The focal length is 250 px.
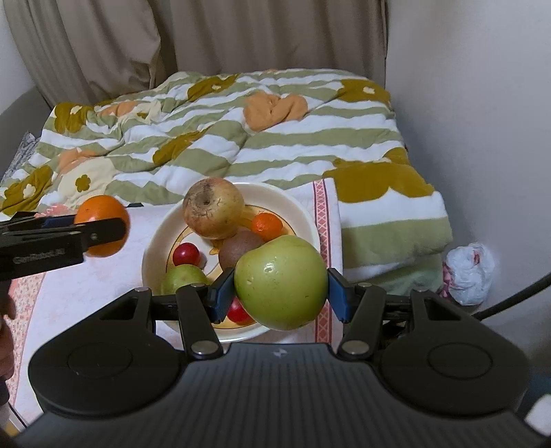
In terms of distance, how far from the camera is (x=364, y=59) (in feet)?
3.73

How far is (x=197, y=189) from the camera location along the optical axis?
0.922 ft

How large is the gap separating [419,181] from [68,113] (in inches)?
55.66

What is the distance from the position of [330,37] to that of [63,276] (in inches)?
55.09

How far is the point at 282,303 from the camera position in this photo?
4.39 inches

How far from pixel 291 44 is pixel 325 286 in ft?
4.36

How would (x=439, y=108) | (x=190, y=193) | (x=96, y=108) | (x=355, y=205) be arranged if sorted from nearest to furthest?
(x=190, y=193), (x=355, y=205), (x=439, y=108), (x=96, y=108)

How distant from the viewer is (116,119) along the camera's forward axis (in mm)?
918

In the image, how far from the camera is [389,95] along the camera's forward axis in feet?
3.01

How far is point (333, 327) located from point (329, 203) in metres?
0.17

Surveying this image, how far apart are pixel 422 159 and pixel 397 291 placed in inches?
22.76

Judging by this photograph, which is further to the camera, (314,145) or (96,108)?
(96,108)

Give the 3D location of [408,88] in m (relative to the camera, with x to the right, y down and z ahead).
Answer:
(0.516, -0.492, 0.852)

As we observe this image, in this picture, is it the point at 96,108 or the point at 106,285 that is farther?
the point at 96,108

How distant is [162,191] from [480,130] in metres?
0.82

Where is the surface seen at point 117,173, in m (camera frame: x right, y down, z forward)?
(-0.537, -0.128, 0.729)

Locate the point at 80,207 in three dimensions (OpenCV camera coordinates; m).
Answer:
(-0.178, -0.004, 0.181)

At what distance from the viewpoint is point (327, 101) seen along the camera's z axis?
83.9 centimetres

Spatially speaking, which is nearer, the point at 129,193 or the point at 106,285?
the point at 106,285

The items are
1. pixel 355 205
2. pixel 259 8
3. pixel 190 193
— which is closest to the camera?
pixel 190 193

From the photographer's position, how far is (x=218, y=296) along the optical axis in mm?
101

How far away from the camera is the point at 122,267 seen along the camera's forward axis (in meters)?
0.30

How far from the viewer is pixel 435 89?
65.4 cm
